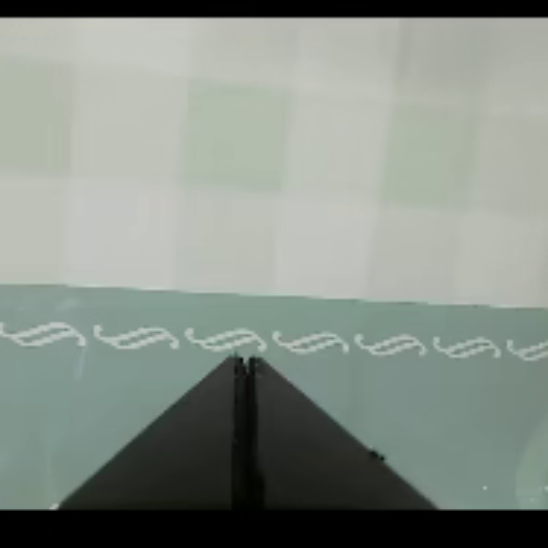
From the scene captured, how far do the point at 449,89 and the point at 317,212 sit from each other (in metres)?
0.072

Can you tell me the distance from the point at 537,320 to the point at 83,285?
0.193m

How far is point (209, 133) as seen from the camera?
0.261 metres

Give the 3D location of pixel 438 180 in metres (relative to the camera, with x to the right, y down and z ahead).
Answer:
(0.066, -0.038, 0.286)

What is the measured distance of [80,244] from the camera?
257 mm

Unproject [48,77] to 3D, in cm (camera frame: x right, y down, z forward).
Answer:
(-7.9, -6.9, 24.4)

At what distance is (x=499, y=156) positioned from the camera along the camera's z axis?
29.0 cm

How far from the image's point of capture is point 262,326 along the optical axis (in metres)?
0.280

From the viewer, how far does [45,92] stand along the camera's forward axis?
244 mm

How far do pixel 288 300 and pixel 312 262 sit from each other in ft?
0.058

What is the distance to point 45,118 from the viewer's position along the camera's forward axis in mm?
246

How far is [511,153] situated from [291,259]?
0.333 ft

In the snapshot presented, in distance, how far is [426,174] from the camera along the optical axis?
0.284 metres

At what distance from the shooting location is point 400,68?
0.274 m

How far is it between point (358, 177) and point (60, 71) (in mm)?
118

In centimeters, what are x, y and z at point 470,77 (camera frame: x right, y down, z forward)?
(7.8, -7.8, 28.1)

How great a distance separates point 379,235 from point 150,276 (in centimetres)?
9.2

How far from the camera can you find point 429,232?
29.0cm
